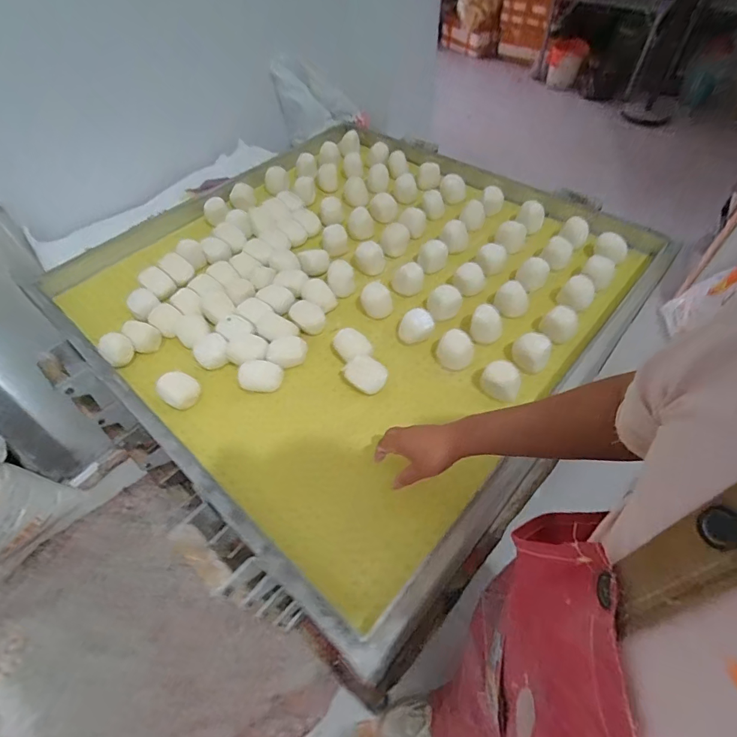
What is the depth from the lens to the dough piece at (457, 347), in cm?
75.8
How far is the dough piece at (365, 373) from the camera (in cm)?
74.1
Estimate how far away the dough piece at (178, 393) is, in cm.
73.4
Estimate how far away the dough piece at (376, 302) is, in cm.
84.6
